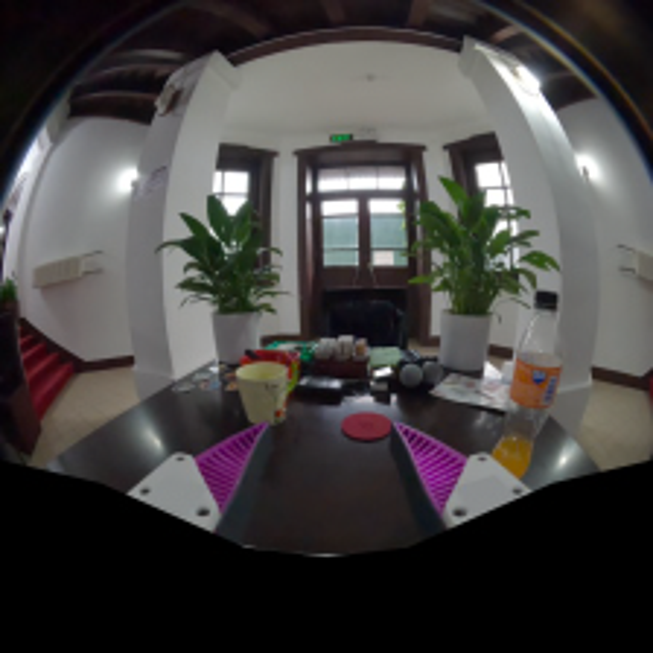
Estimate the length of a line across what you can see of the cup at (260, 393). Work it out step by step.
Physical size ≈ 8.0 cm
Edges: (240, 393), (287, 393)
Apparent size = 287 - 240 = 47 px
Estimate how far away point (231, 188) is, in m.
3.281
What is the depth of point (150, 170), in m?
1.065
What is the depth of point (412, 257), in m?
3.642
